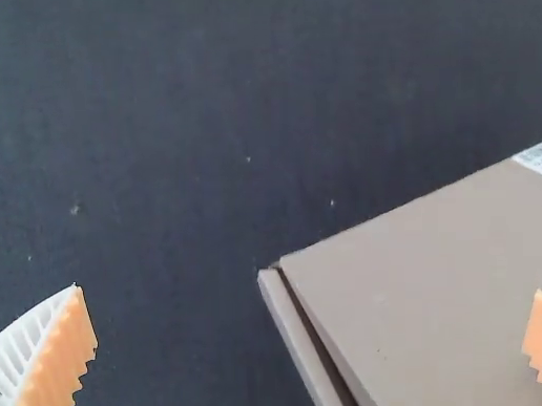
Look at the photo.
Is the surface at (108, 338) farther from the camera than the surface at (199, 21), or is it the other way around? surface at (199, 21)
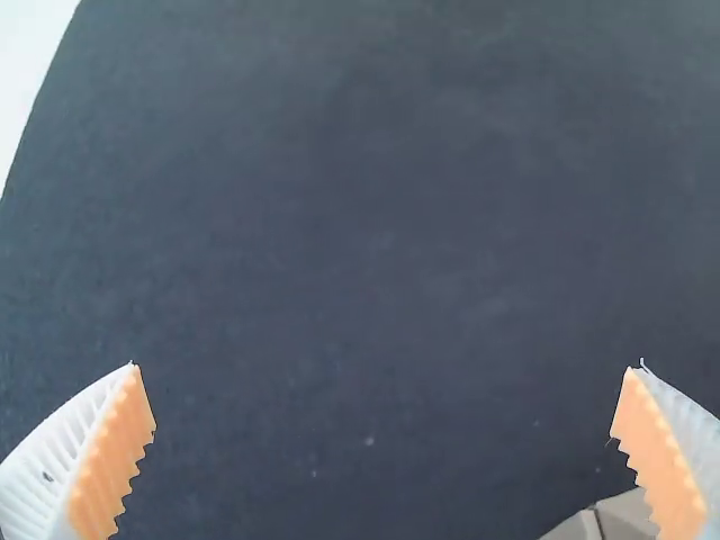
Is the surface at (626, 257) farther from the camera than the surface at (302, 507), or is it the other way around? surface at (626, 257)
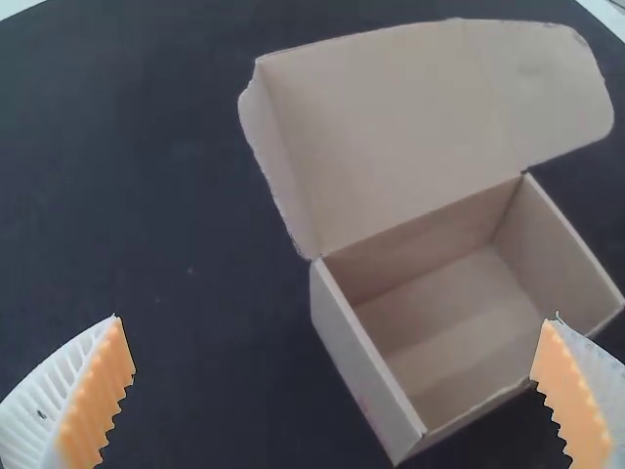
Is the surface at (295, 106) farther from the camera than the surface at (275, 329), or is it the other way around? surface at (275, 329)
